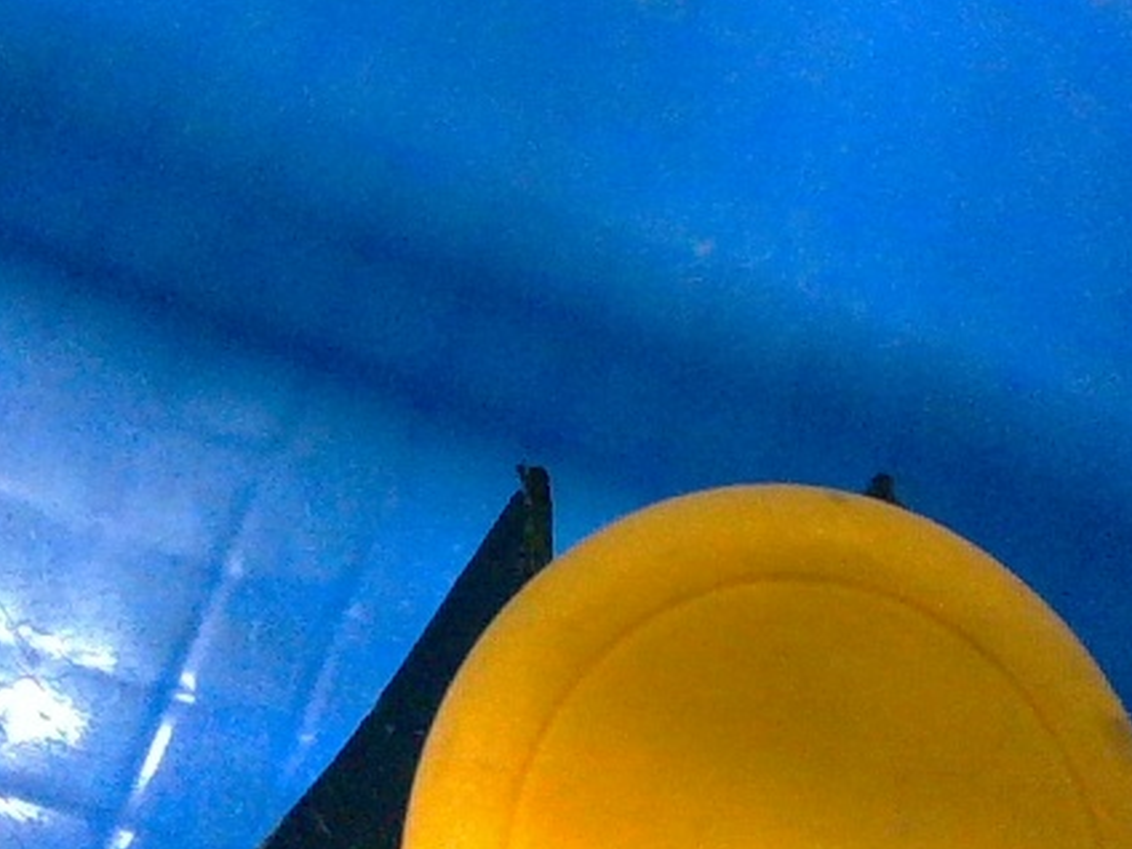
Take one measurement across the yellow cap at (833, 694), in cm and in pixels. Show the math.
Real span ~ 4.2 cm
Edges: (447, 694), (1114, 694)
Span in the image = 1114 - 447 = 667 px
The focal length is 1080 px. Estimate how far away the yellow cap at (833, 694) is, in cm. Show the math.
Distance from the camera = focal length * real span / span in the image = 1080 * 4.2 / 667 = 6.8 cm
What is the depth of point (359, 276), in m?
0.20
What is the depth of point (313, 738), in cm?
18.1
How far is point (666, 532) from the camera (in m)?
0.07
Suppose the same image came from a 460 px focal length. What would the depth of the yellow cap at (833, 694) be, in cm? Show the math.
Distance from the camera = focal length * real span / span in the image = 460 * 4.2 / 667 = 2.9 cm
